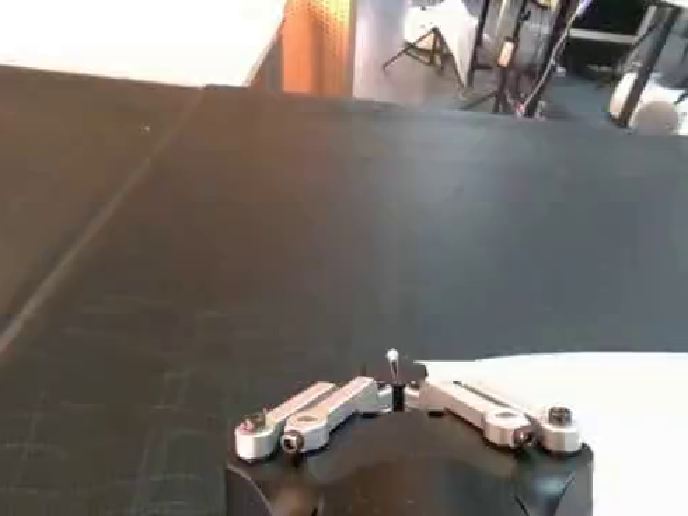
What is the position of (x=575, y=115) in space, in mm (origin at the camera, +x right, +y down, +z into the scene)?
(1459, -897, 2822)

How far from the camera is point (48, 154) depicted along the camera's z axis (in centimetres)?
37.1

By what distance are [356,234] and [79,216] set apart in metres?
0.184

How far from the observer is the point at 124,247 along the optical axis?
0.293m

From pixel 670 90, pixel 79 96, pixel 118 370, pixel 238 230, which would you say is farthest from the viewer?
pixel 670 90

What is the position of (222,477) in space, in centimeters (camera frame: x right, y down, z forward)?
(-4.9, 8.8, 18.9)

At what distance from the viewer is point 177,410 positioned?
21.0 centimetres

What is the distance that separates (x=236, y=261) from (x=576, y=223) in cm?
25.7

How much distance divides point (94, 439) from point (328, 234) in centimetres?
17.8

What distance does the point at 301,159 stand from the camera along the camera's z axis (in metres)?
0.397

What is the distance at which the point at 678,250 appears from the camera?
33.2cm

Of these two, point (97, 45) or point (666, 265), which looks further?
point (97, 45)

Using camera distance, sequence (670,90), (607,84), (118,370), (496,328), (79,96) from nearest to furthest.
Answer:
(118,370)
(496,328)
(79,96)
(670,90)
(607,84)

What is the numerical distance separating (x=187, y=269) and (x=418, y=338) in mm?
142

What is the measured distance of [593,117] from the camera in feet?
9.260

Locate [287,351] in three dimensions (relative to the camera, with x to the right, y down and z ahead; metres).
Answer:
(-0.028, 0.048, 0.239)

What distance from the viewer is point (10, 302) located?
0.253 meters

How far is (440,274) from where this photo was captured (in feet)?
0.964

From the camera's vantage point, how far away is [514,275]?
0.298m

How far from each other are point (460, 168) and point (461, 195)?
45 mm

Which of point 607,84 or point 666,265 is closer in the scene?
point 666,265

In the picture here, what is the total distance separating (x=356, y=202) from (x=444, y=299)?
11.3 cm

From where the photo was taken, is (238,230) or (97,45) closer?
(238,230)
